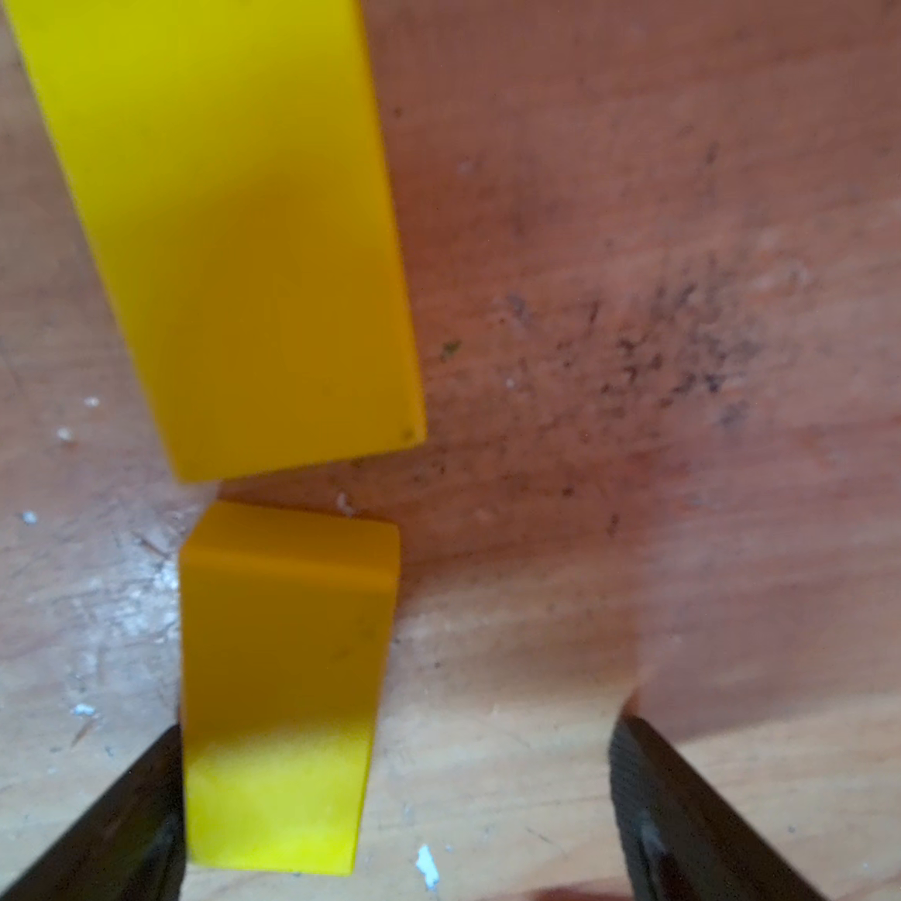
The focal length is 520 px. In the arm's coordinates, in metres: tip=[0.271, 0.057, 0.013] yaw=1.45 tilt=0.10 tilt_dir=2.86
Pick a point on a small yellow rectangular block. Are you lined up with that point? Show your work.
Small yellow rectangular block: at (283, 691)
Where the gripper would land: (414, 741)
Offset right in the image ~ -0.019 m
Offset up in the image ~ 0.027 m
Image right, in the arm's axes = (cos(yaw), sin(yaw)) = (cos(1.45), sin(1.45)) = (0.121, 0.993)
Image up, in the arm's axes = (-sin(yaw), cos(yaw)) = (-0.993, 0.121)
Move = offset right * image right + offset up * image up = -0.019 * (0.121, 0.993) + 0.027 * (-0.993, 0.121) = (-0.029, -0.016) m
Target = tip + move = (0.271, 0.057) + (-0.029, -0.016) = (0.242, 0.041) m
Distance to move = sqrt((-0.029)**2 + (-0.016)**2) = 0.033 m
Lined up (within 0.02 m)? 0.033 >= 0.02, so no
